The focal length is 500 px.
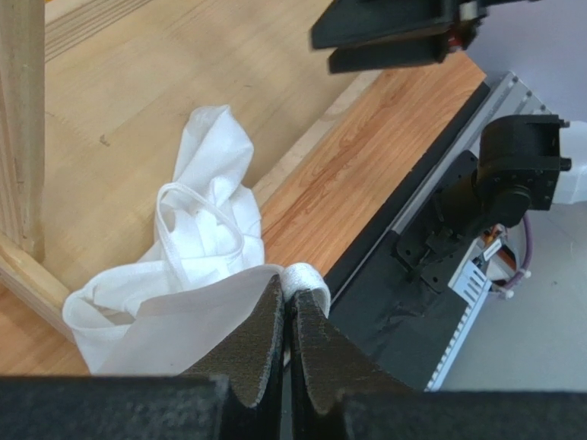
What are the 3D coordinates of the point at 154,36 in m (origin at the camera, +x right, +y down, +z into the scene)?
(-0.136, -0.179, 0.482)

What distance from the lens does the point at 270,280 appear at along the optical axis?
14.4 centimetres

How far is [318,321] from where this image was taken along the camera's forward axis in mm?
108

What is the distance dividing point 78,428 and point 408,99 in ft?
2.068

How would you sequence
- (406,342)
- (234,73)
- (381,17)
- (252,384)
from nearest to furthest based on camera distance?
1. (252,384)
2. (381,17)
3. (406,342)
4. (234,73)

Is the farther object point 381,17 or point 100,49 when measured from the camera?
point 100,49

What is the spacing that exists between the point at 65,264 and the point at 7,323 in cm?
5.5

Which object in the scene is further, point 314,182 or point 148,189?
point 314,182

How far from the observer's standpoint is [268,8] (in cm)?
56.3

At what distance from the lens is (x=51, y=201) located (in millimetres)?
382

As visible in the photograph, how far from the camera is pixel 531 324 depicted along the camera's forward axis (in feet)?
1.805

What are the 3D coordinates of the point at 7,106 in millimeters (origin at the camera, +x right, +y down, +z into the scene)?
(-107, -42, 184)

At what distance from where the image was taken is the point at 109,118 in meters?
0.429

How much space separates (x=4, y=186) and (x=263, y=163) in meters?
0.262

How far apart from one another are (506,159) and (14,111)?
386mm

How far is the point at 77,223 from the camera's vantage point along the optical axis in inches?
15.10

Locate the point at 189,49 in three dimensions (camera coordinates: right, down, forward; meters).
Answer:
(-0.104, -0.170, 0.494)

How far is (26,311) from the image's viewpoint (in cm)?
35.0

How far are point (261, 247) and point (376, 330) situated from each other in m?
0.156

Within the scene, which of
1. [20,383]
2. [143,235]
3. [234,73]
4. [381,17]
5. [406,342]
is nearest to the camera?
[20,383]

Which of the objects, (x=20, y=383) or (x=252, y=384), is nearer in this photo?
(x=20, y=383)

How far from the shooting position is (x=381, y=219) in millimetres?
529

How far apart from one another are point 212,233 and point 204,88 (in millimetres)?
192
